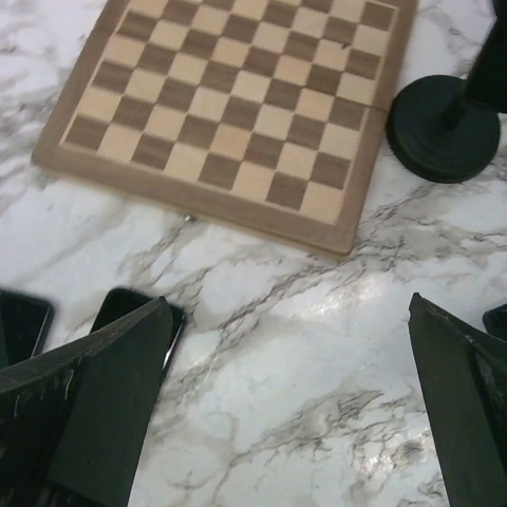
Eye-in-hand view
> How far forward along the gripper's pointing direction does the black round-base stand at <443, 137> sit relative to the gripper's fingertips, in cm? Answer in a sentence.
The axial distance from the jaws to the black round-base stand at <443, 137> is 25.5 cm.
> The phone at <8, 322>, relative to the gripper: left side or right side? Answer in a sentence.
Relative to the end effector, the phone at <8, 322> falls on the left.
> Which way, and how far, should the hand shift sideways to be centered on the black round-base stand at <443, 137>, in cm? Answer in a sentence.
The arm's lateral step to align the jaws with the black round-base stand at <443, 137> is 13.8 cm to the right.
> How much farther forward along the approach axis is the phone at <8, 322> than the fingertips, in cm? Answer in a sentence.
Projected onto the approach axis, the distance from the fingertips to the phone at <8, 322> comes to 9.5 cm.
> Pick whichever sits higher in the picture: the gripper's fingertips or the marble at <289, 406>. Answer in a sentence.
The gripper's fingertips are higher in the picture.
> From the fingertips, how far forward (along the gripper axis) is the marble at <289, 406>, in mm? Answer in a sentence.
Depth-wise, along the approach, the marble at <289, 406> lies in front of the fingers by 44 mm.
